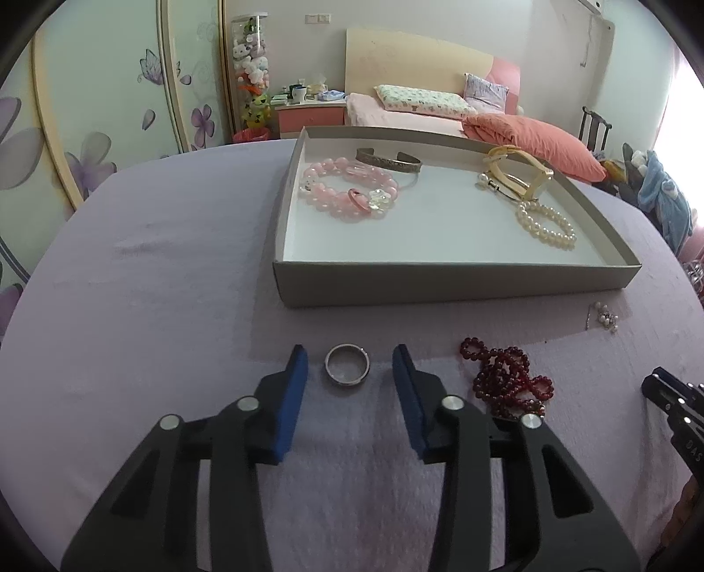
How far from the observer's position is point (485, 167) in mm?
276

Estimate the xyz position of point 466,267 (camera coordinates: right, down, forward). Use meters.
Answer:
(0.058, -0.010, 0.127)

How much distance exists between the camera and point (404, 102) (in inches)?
53.75

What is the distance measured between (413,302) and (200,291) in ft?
0.425

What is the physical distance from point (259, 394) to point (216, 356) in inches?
2.46

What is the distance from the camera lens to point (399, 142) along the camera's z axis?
0.267 metres

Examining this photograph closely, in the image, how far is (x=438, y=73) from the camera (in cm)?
150.2

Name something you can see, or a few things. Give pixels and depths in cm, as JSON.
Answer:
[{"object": "red beads", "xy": [505, 378], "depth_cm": 11.7}]

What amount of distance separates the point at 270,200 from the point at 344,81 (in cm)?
199.3

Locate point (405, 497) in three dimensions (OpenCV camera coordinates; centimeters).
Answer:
(2.3, 9.0, 8.8)

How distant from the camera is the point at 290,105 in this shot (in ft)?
4.727

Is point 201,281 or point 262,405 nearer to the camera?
point 262,405

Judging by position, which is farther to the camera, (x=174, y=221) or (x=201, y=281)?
(x=174, y=221)

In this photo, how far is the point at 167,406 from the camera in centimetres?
10.4

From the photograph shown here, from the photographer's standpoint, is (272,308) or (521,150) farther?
(521,150)

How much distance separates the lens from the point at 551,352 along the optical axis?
5.24 inches

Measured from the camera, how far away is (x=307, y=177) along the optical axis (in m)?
0.218

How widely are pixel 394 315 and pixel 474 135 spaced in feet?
4.857
